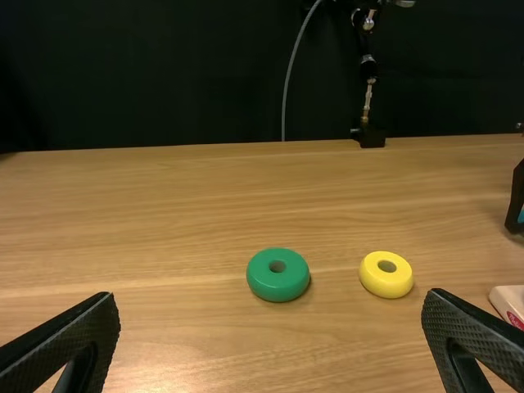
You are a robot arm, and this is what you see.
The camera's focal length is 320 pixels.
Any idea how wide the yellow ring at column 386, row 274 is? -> About 4.6 cm across.
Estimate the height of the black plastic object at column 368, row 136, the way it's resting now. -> It's 3.2 cm tall.
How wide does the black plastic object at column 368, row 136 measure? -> The black plastic object at column 368, row 136: about 4.4 cm.
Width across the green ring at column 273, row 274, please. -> Roughly 5.6 cm.
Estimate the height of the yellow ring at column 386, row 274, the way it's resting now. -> I'd say 2.0 cm.
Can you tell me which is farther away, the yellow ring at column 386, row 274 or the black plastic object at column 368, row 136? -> That's the black plastic object.
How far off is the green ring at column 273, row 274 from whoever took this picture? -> It's about 28.3 cm away.
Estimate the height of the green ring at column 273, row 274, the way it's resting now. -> I'd say 2.0 cm.
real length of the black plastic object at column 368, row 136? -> Estimated 6.5 cm.
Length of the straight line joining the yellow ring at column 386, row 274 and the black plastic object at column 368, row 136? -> That's roughly 35.5 cm.
